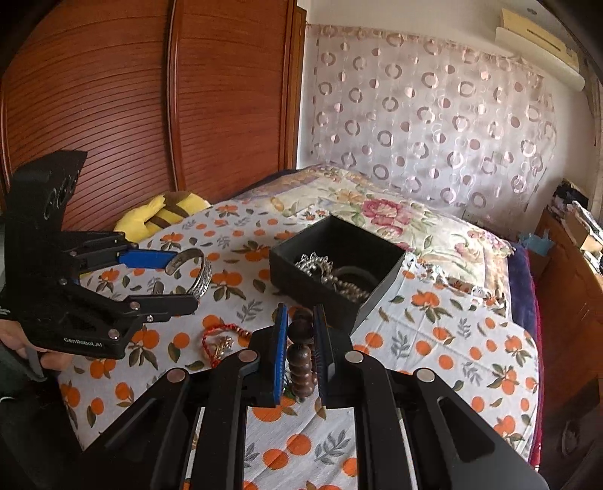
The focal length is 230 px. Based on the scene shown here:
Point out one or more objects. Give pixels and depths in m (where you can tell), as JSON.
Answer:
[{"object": "wooden wardrobe", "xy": [151, 93], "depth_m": 0.570}, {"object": "dark wooden bead bracelet", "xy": [299, 354]}]

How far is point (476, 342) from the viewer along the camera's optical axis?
0.227 metres

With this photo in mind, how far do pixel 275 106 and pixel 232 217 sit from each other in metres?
1.013

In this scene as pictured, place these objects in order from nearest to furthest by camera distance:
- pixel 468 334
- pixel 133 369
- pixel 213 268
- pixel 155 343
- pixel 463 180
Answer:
pixel 133 369, pixel 155 343, pixel 468 334, pixel 213 268, pixel 463 180

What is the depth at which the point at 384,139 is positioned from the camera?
69.99 inches

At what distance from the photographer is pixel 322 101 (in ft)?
6.176

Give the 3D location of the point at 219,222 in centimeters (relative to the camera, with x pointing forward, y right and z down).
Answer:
(42.6, -15.6, -6.0)

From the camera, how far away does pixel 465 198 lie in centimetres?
160.0

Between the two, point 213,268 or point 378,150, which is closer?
point 213,268

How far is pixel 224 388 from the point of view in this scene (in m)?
0.062

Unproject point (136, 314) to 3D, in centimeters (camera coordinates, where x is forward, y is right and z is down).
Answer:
(11.4, -10.2, 3.8)

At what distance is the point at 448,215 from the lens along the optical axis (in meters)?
1.132

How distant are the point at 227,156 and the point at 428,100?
1.641 metres

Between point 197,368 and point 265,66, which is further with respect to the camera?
point 265,66

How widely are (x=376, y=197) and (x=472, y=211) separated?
1140mm

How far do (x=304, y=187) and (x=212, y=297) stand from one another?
979mm

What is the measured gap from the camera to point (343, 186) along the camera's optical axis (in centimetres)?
128.2

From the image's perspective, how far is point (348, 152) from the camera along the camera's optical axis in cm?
204.3
